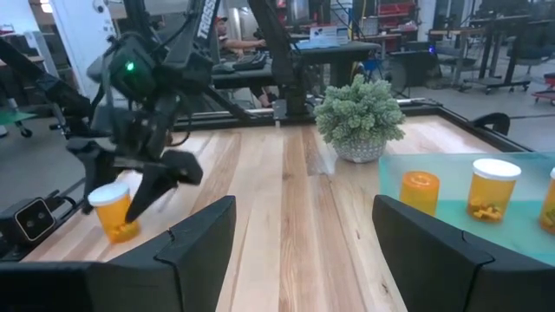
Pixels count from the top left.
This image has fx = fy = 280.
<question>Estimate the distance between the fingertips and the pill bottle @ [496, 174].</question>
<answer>About 0.316 m.</answer>
